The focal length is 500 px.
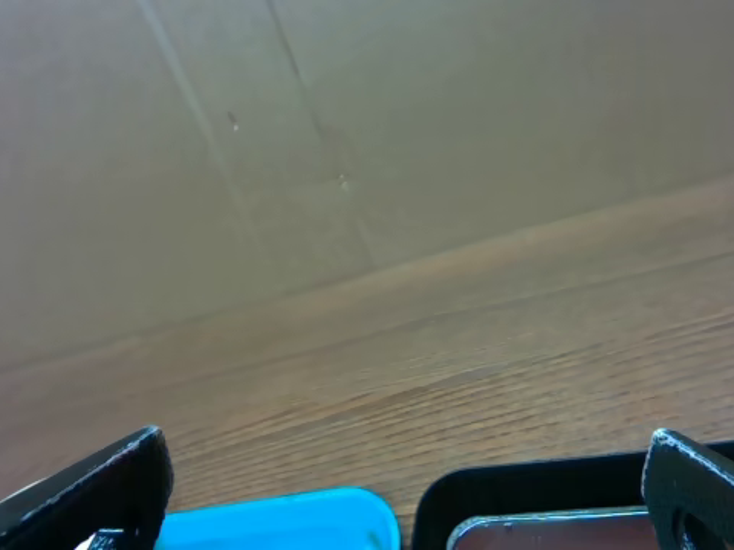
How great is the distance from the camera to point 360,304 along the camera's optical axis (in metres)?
0.590

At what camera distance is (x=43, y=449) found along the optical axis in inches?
22.31

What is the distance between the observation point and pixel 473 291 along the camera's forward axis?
0.518 metres

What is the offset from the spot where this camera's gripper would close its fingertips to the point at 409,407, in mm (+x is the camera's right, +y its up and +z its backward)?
(27, -72, -302)

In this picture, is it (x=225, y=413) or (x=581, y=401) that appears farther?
(x=225, y=413)

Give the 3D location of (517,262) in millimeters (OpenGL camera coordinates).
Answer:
(167, 14, -536)

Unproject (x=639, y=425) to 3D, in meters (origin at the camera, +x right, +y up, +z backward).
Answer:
(0.170, -0.094, -0.295)

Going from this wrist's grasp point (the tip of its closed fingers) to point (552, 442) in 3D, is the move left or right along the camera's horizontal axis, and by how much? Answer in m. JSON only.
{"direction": "right", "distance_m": 0.112}

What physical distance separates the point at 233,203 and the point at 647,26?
1.723 ft

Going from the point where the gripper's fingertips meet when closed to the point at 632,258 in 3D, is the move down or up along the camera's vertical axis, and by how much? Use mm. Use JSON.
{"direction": "up", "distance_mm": 50}

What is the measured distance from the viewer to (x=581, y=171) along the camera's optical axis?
0.565m

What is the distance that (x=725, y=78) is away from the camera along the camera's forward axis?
1.620 ft

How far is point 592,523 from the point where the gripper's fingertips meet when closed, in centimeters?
21.2

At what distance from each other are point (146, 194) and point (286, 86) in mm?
250

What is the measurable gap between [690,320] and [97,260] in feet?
2.453

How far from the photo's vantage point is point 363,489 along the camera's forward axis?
340 mm

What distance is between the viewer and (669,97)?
51.3 cm

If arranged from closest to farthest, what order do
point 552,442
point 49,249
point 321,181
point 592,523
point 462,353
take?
point 592,523, point 552,442, point 462,353, point 321,181, point 49,249

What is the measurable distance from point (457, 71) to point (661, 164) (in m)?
0.258

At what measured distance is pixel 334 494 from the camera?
0.322m

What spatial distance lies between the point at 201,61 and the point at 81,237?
0.321 m

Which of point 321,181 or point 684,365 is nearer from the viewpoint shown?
point 684,365

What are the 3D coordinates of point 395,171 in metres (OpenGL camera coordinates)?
(0.036, 0.127, -0.607)

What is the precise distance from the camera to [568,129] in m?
0.547

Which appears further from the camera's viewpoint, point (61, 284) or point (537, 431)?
point (61, 284)

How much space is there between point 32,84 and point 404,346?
0.569 m

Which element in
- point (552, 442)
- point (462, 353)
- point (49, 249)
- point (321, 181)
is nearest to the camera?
point (552, 442)
